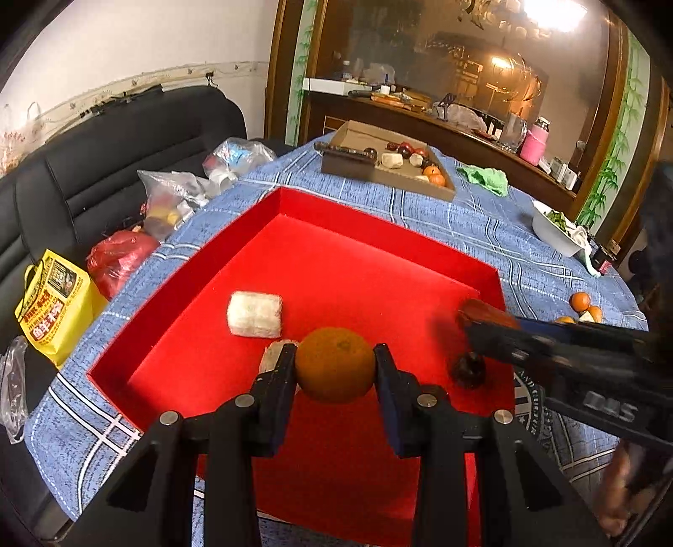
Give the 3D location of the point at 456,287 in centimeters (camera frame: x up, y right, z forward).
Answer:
(-0.3, 11.8, 23.4)

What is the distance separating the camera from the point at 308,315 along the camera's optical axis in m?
0.182

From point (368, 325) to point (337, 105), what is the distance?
104.6 cm

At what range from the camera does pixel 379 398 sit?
0.097 meters

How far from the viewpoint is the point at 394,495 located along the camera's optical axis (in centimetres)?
10.3

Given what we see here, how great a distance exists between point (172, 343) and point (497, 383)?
8.81 inches

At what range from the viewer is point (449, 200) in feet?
1.117

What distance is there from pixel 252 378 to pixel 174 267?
11.9 centimetres

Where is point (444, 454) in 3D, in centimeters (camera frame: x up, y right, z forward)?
(-4.5, 2.8, 5.3)

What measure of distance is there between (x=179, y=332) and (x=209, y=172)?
2.845 feet

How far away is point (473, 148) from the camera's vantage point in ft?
2.335

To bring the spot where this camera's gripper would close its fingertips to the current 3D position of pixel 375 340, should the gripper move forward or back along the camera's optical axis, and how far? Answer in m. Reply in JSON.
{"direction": "forward", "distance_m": 0.047}

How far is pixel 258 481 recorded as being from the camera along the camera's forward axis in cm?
10.0

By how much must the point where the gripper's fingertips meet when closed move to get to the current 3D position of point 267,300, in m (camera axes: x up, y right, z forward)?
(0.025, -0.041, 0.022)

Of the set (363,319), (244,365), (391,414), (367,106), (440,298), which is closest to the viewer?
(391,414)

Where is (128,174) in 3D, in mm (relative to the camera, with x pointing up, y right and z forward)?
(379, -724, 622)

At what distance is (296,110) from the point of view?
3.823 feet

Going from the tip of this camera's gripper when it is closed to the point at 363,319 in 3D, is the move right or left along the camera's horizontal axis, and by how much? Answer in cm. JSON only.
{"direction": "right", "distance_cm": 2.0}

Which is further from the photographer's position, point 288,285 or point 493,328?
point 288,285

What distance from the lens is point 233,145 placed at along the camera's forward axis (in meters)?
0.753

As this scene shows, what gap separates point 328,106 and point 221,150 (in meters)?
0.504

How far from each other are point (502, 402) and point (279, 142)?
1244mm

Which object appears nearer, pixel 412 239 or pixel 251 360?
pixel 251 360

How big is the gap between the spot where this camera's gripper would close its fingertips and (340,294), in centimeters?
7.5

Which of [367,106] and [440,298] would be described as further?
[367,106]

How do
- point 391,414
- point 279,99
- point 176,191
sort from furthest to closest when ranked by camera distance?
1. point 279,99
2. point 176,191
3. point 391,414

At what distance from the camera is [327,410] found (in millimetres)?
136
